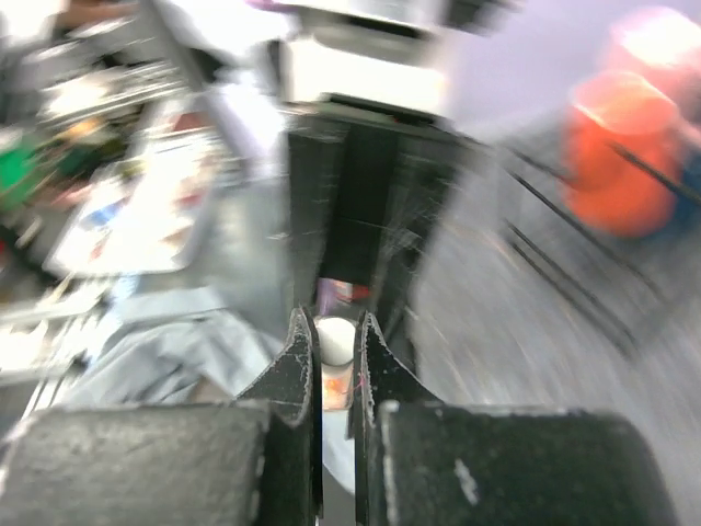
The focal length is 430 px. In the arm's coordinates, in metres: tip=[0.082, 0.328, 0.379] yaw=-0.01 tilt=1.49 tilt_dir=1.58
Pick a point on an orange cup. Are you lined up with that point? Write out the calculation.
Orange cup: at (615, 196)
Where the gripper would land, going straight down: (446, 483)
Offset right in the image ≈ 0.185 m
Offset up in the image ≈ 0.185 m
Image right, in the arm's axes = (cos(yaw), sin(yaw)) = (cos(-0.01), sin(-0.01)) = (1.000, -0.010)
Image up, in the arm's axes = (-sin(yaw), cos(yaw)) = (0.010, 1.000)
Move = offset right * image right + offset up * image up = 0.185 * (1.000, -0.010) + 0.185 * (0.010, 1.000) = (0.187, 0.183) m
New position = tip + move = (0.082, 0.328) + (0.187, 0.183) = (0.269, 0.511) m
Distance to move = sqrt(0.187^2 + 0.183^2) = 0.262 m
Lined up (within 0.02 m)? 0.262 >= 0.02, so no
